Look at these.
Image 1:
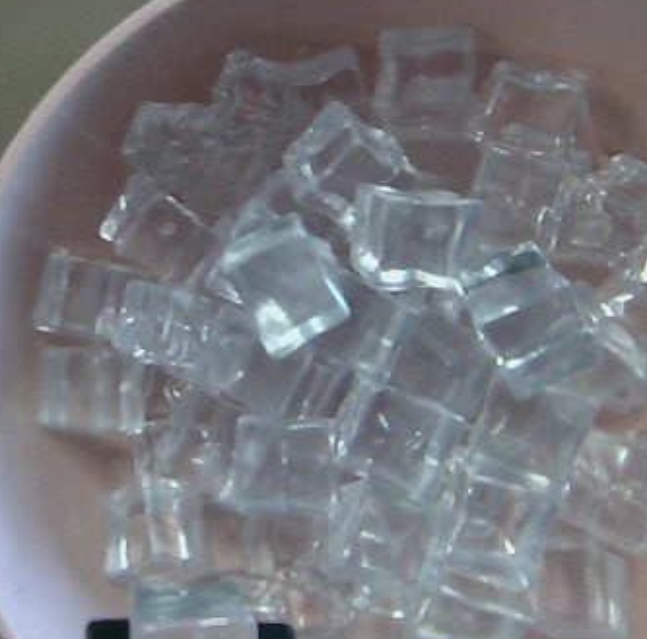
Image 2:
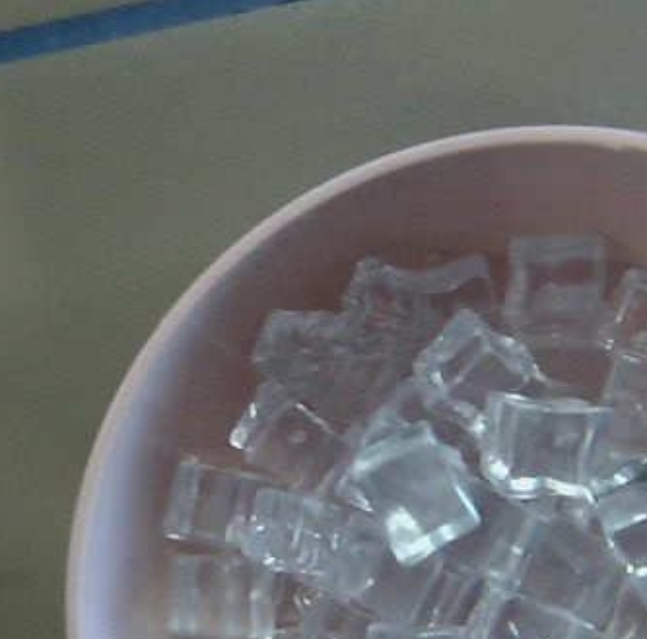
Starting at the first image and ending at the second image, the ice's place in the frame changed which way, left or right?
right
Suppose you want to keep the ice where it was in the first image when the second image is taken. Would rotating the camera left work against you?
yes
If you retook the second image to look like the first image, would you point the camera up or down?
down
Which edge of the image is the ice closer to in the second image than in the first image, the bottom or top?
bottom
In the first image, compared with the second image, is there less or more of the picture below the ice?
more
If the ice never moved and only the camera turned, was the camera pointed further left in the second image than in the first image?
yes
